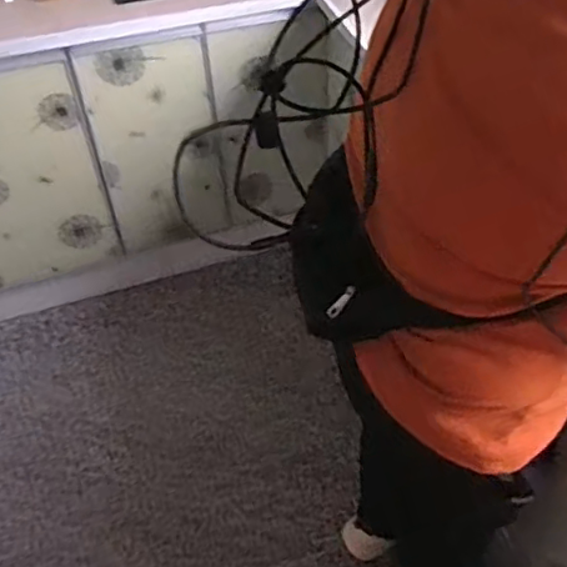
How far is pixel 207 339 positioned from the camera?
1863 mm

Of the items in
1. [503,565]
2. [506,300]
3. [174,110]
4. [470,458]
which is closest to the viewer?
[506,300]

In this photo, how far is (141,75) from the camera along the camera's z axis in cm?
149.8

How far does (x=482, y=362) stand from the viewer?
65.6 centimetres

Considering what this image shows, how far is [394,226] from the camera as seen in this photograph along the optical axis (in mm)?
641

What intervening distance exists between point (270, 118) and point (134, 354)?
132.0 centimetres

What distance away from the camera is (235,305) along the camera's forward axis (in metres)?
1.90

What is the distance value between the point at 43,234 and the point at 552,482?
4.099 ft

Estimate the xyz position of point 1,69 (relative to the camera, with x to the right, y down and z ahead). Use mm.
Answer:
(-555, -427, 1387)

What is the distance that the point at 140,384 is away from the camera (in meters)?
1.80

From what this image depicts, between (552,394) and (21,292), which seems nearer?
(552,394)

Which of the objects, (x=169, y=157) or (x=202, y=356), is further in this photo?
(x=202, y=356)

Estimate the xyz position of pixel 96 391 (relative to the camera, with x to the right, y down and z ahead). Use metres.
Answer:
(-0.453, 0.258, 1.790)

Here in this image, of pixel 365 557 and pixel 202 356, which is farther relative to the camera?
pixel 202 356

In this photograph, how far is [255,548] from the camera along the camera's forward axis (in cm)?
149.3

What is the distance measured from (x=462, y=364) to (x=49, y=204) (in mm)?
1261

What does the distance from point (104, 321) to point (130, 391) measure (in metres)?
0.21

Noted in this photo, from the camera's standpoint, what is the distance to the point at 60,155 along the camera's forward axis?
1576mm

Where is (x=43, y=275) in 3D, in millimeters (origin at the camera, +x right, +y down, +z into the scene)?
(-591, -27, 1784)

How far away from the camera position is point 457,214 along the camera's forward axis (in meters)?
0.57

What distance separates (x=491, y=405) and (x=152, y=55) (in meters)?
1.10

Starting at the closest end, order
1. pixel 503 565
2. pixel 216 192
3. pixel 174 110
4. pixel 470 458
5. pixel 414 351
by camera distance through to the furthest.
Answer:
1. pixel 414 351
2. pixel 470 458
3. pixel 503 565
4. pixel 174 110
5. pixel 216 192

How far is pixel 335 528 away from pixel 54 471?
2.107ft
